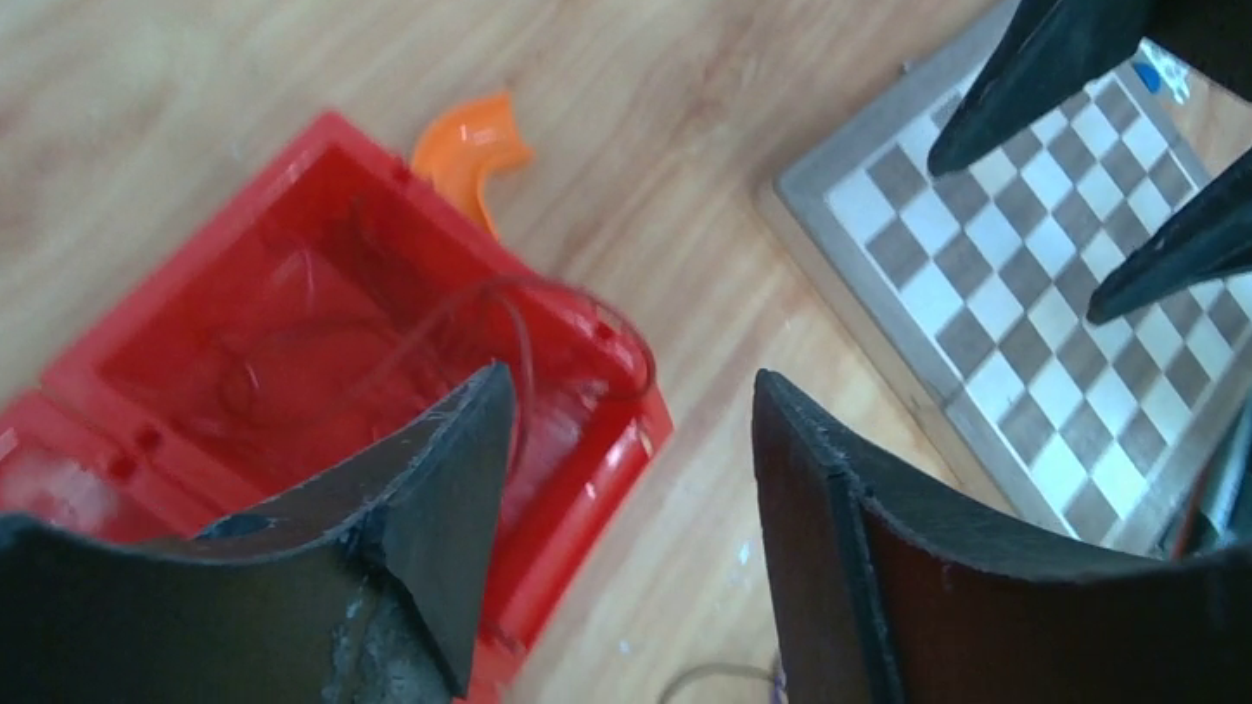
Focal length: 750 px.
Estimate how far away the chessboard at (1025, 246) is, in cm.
43.6
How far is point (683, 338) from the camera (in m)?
0.366
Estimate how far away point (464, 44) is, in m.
0.361
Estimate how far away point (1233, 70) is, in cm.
20.4
